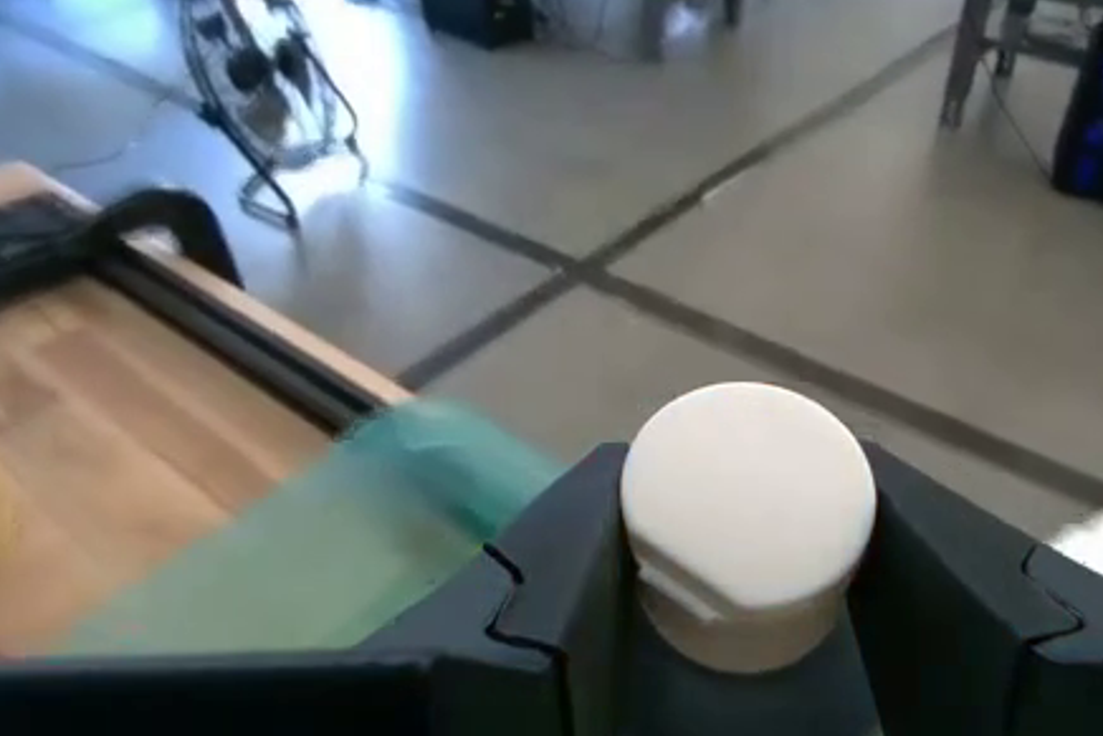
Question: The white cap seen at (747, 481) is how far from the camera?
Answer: ~84 mm.

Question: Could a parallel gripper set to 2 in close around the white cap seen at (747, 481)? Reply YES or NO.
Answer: YES.

